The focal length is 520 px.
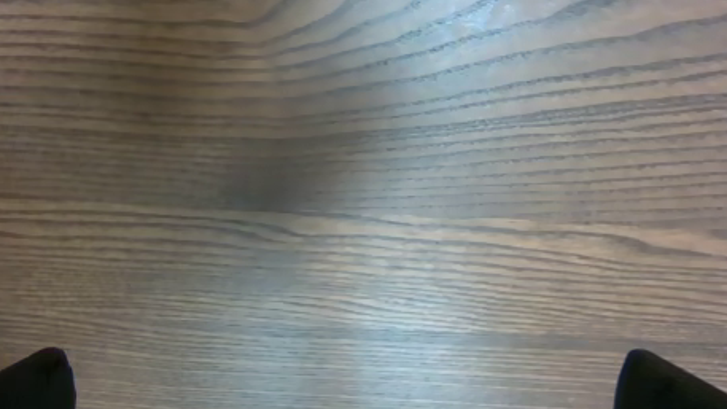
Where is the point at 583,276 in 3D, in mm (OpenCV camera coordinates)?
(127, 42, 307)

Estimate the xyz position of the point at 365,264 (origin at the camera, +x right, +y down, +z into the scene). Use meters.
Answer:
(0.000, 0.035, 0.298)

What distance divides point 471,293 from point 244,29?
19.3 centimetres

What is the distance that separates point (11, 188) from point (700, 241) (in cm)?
38.7

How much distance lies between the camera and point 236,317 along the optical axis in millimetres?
306

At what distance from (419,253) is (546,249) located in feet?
0.238

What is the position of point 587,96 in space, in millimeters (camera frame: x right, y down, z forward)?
(115, -56, 270)

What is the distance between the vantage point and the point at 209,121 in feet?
0.869

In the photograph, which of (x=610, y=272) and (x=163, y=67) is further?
(x=610, y=272)

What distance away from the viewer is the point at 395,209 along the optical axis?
0.287 m

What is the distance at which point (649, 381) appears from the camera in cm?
8.3

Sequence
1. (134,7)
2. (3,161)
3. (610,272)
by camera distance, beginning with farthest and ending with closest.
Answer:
(610,272), (3,161), (134,7)

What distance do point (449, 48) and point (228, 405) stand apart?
25.3cm

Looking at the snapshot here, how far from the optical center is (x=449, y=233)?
29.4cm

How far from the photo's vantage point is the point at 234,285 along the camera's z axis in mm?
298

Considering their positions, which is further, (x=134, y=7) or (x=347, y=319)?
(x=347, y=319)

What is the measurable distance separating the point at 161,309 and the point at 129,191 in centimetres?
7.4

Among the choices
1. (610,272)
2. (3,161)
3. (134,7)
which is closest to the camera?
(134,7)

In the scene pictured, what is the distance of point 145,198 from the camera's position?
10.93 inches

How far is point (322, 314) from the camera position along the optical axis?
0.308 meters

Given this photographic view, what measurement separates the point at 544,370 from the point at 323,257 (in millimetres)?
158

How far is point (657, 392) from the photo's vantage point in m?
0.081

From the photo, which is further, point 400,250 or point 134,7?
point 400,250
